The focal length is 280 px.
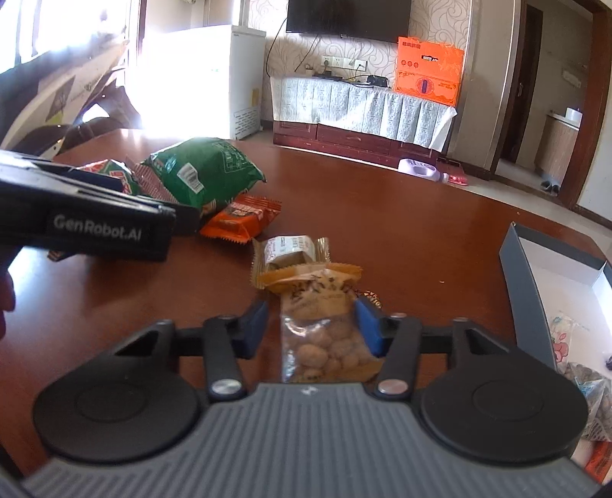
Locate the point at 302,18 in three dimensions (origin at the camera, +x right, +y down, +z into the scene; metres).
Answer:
(-0.075, -1.786, 1.815)

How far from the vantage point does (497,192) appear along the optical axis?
74.60 inches

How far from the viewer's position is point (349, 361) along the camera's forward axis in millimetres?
123

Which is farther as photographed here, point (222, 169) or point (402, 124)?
point (402, 124)

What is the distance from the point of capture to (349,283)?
149mm

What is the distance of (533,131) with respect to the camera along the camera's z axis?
8.556 feet

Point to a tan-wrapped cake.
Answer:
[292, 251]

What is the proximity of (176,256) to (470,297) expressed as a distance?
0.907 feet

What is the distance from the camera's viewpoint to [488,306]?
0.222m

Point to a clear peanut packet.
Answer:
[325, 333]

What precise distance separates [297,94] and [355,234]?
6.151ft

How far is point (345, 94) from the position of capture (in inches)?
69.57

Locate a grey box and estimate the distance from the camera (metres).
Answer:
(527,299), 0.187 metres

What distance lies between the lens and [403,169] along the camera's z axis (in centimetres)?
179.5

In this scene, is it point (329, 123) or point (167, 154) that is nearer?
point (167, 154)

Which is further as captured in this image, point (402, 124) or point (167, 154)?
point (402, 124)

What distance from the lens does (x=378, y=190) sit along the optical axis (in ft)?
1.312

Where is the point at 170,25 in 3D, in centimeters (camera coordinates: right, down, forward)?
(-132.0, -197.4, 184.5)

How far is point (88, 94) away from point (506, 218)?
136.7cm

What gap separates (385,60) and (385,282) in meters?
2.266
